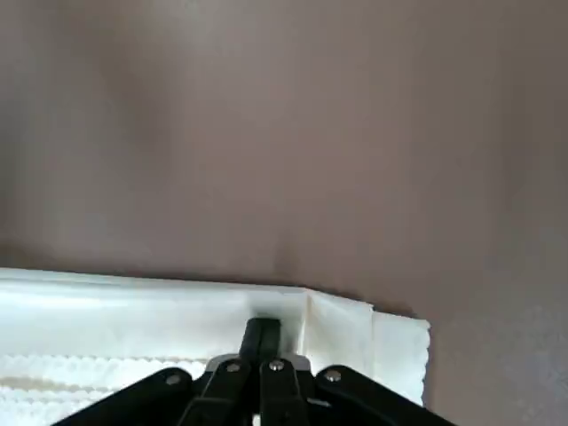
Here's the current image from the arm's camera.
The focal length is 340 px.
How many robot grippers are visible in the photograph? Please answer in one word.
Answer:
One
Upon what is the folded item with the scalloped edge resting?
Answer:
It is resting on a plain brownish surface.
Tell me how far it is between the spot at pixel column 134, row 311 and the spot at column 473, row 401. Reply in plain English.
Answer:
About 0.153 m.
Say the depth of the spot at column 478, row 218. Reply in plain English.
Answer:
It's 0.151 m away.
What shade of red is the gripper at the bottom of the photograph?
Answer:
The gripper is black, not red.
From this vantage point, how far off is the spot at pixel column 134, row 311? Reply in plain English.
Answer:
That's 0.155 m.
